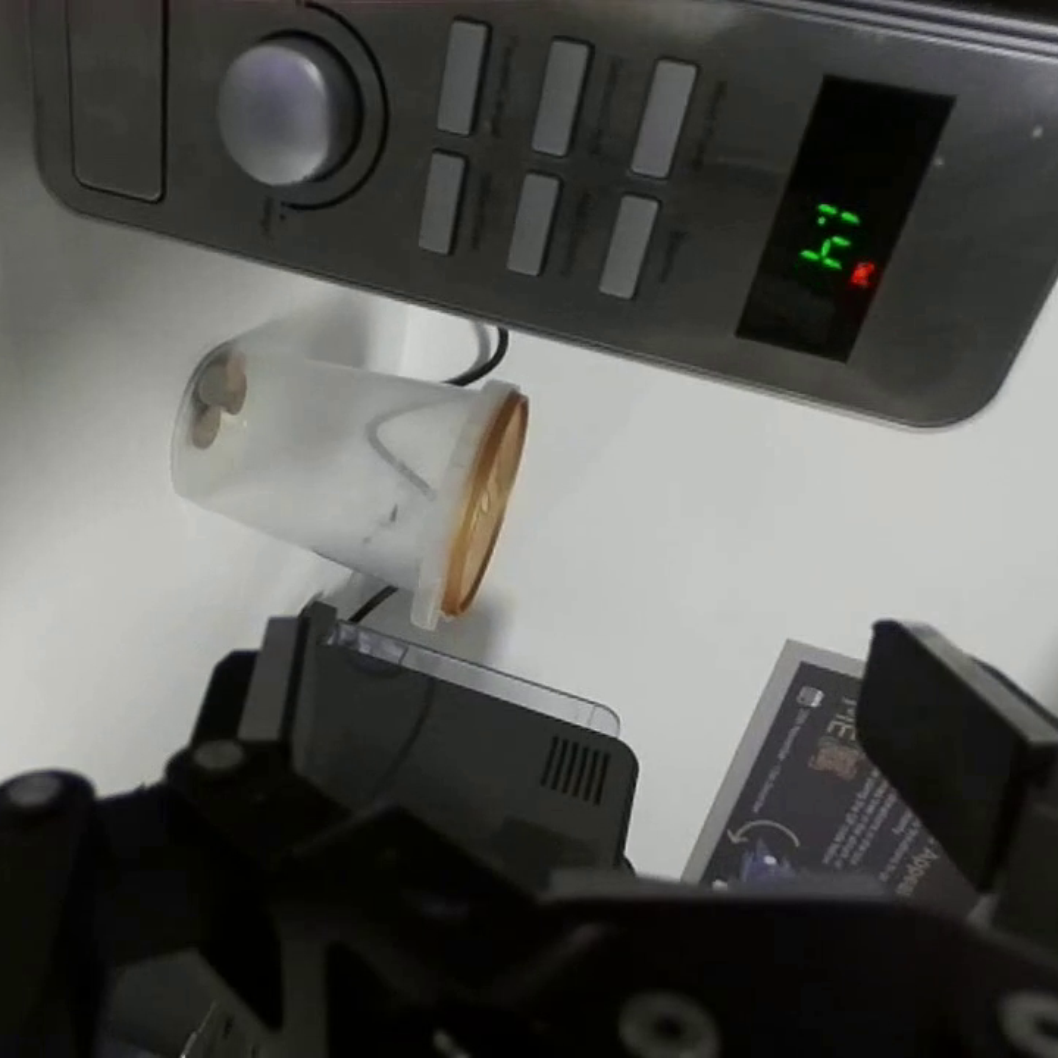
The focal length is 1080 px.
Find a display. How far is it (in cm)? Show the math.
Pixel: (872, 134)
Edges: (792, 348), (890, 87)
Apparent span = sqrt((890 - 792)**2 + (348 - 87)**2) = 279 px
True span ~ 5.3 cm
Distance = focal length * true span / apparent span = 1080 * 5.3 / 279 = 20.5 cm
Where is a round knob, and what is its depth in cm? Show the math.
Pixel: (290, 93)
Edges: (219, 128), (357, 93)
Apparent span = sqrt((357 - 219)**2 + (128 - 93)**2) = 142 px
True span ~ 3.3 cm
Distance = focal length * true span / apparent span = 1080 * 3.3 / 142 = 25.1 cm
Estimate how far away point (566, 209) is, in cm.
23.6
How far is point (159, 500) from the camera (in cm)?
44.2
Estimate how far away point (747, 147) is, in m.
0.216
